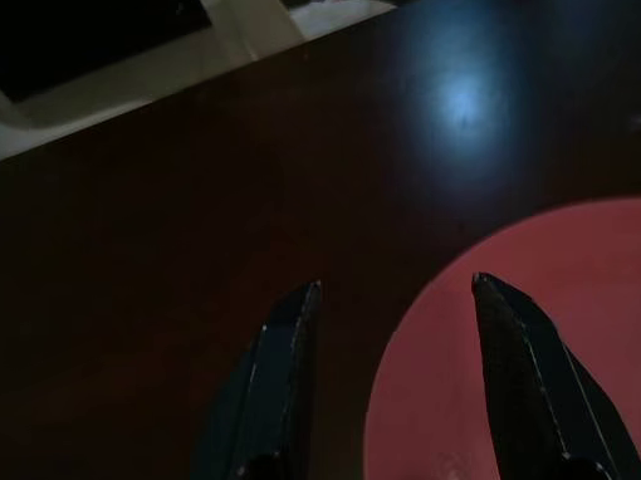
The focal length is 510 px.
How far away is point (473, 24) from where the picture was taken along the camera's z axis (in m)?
0.383

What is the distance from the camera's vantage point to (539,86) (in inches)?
12.21

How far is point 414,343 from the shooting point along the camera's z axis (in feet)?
0.662

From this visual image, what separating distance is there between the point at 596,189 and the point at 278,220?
0.169 m

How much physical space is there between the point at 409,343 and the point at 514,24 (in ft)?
0.910

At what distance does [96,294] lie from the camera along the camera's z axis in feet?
1.020

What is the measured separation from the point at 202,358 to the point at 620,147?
23.3 centimetres

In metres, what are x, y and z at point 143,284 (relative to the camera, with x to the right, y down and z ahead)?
(-0.100, 0.026, 0.302)

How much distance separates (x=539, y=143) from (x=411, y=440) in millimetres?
180

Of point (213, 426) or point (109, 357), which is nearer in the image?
point (213, 426)

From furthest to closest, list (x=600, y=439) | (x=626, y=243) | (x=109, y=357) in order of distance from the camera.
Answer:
(x=109, y=357), (x=626, y=243), (x=600, y=439)

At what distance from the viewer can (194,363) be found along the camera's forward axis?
25.3 cm

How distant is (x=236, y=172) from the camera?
35.0 cm

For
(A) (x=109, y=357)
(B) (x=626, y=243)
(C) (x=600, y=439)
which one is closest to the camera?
(C) (x=600, y=439)

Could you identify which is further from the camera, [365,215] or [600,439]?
[365,215]

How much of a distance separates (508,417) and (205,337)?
198 mm

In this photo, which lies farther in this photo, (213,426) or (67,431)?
(67,431)

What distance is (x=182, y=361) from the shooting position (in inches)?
10.10

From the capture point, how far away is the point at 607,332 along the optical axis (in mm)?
194

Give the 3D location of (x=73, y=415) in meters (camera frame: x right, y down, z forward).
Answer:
(-0.119, 0.084, 0.258)

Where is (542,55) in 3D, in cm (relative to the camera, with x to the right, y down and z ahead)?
(14.6, -12.1, 33.0)

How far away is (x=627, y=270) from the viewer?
205 mm

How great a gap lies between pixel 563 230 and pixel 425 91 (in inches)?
6.41
